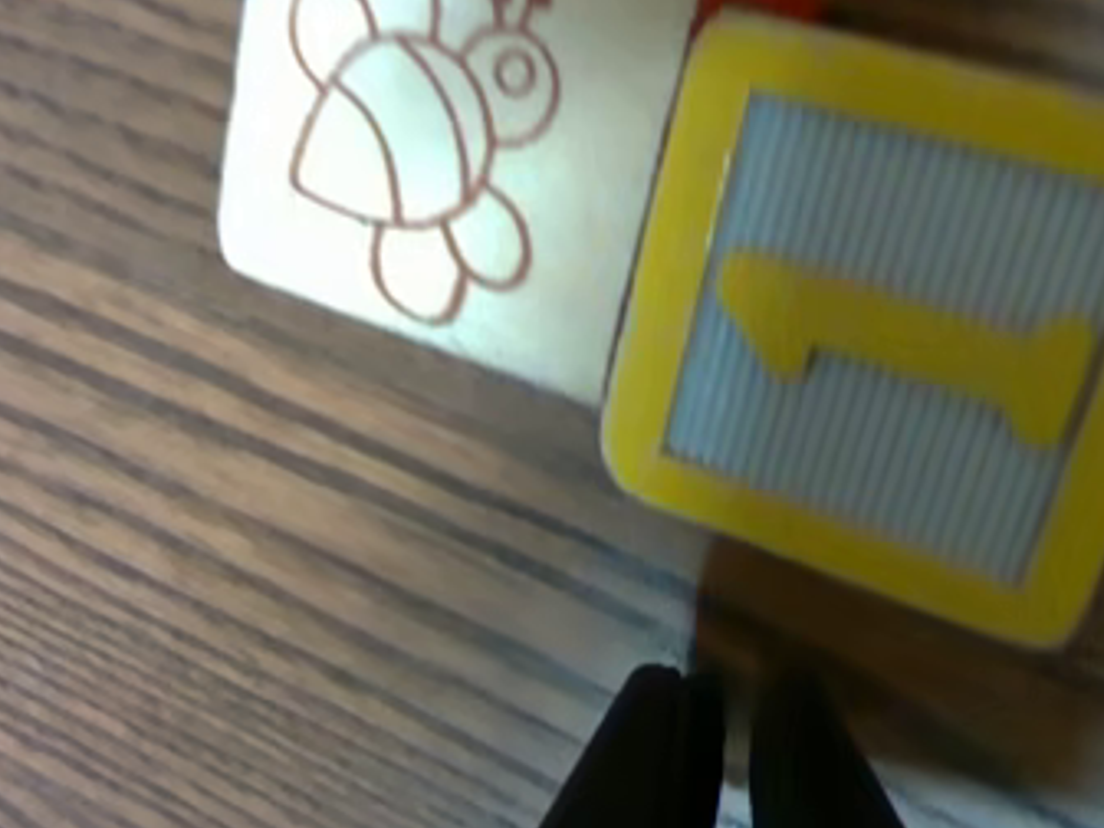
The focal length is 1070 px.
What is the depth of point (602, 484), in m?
0.10
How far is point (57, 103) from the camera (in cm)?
11.5
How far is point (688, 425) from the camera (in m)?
0.07
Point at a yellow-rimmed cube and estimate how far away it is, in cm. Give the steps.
Position in the image: (934, 248)
Endpoints: (820, 566), (986, 71)
Apparent span = √((986 - 820)² + (566 - 71)²) = 522 px
True span ≈ 3.0 cm
Distance = focal length × true span / apparent span = 1070 × 3.0 / 522 = 6.1 cm
